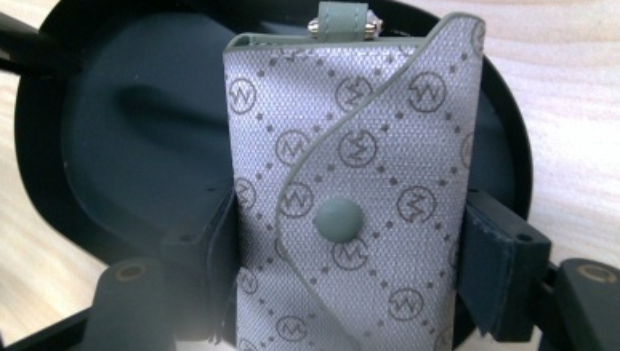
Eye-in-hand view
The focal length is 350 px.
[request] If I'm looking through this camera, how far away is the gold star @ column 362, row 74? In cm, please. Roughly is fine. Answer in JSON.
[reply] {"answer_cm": null}
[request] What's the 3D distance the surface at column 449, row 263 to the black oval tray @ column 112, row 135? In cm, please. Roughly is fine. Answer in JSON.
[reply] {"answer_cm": 22}
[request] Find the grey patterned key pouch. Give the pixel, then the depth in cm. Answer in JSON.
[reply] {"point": [353, 207], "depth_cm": 8}
